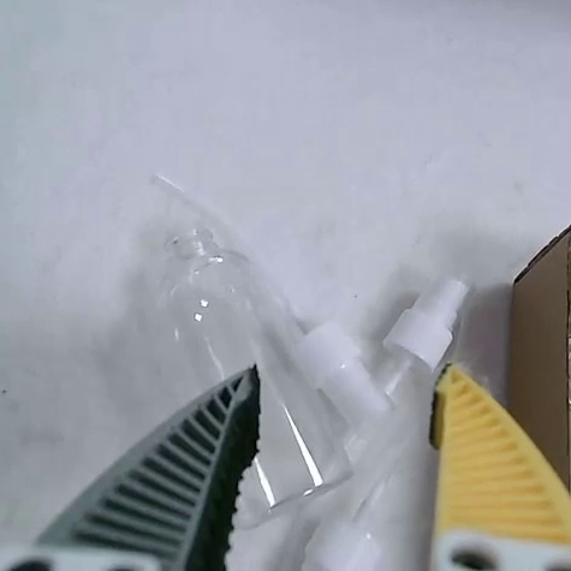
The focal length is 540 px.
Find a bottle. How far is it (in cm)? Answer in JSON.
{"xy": [231, 323], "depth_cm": 22.7}
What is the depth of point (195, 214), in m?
0.247
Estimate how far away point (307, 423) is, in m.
0.213
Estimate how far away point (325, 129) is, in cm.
27.7
